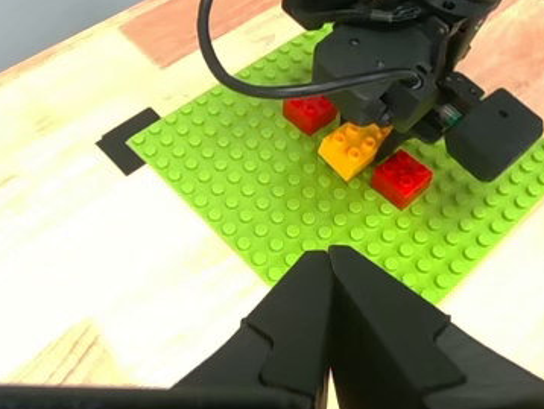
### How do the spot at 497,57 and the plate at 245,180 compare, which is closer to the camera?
The plate at 245,180.

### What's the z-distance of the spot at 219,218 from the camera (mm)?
Approx. 436 millimeters.

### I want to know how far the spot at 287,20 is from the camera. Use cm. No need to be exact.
Approx. 57 centimeters.

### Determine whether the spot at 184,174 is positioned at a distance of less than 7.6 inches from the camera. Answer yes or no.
No.

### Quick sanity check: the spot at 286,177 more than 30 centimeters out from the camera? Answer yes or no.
Yes.

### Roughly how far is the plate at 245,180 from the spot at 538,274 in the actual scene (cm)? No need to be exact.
Approx. 22 centimeters.

